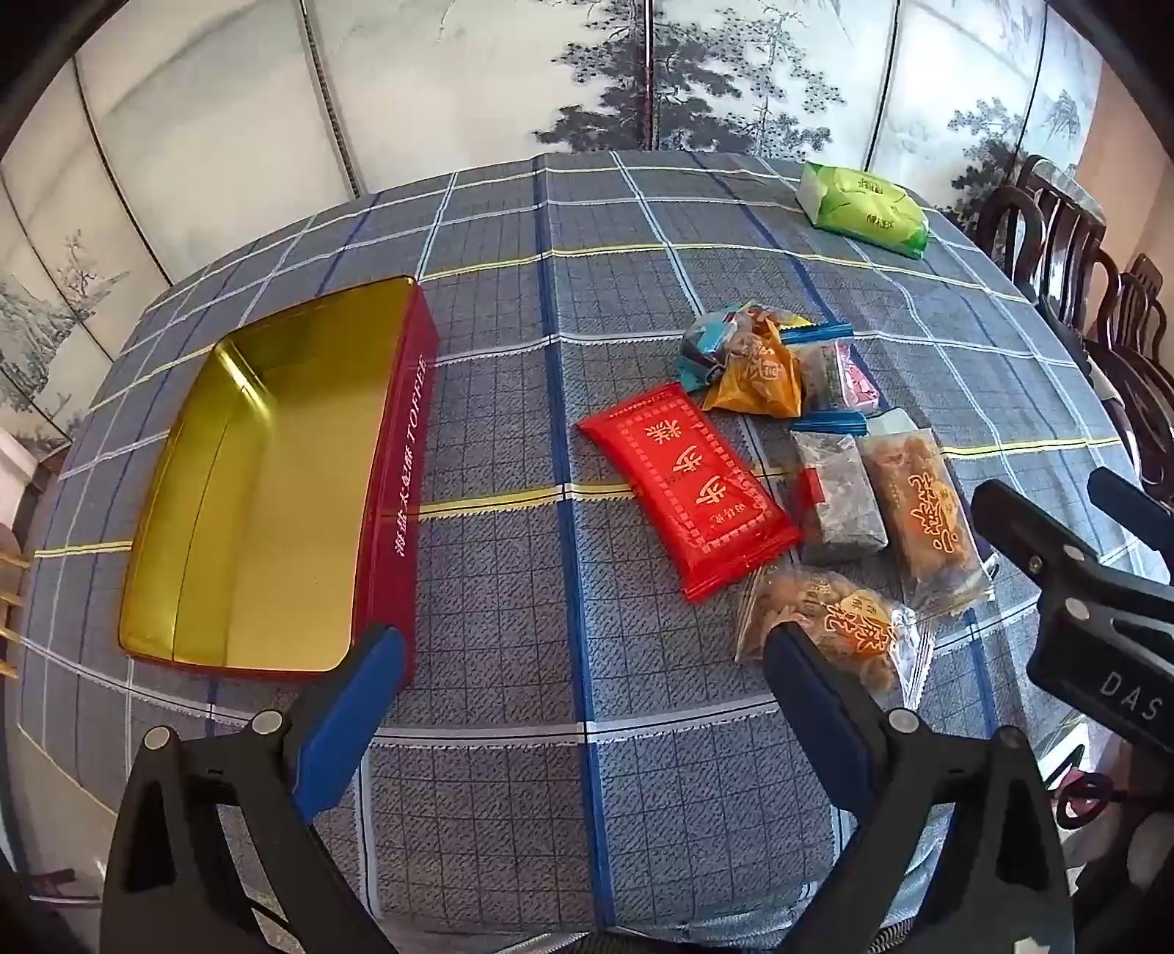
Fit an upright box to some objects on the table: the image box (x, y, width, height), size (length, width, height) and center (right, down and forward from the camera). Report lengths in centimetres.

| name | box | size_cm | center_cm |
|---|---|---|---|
| clear plastic snack bag | [792, 432, 96, 133] | [6.0, 4.0, 2.6] | [11.4, 1.1, 19.2] |
| orange snack package | [703, 309, 99, 109] | [8.4, 4.7, 3.4] | [10.1, -6.6, 23.5] |
| blue snack package | [677, 307, 61, 85] | [2.9, 2.6, 4.0] | [6.5, -6.6, 23.3] |

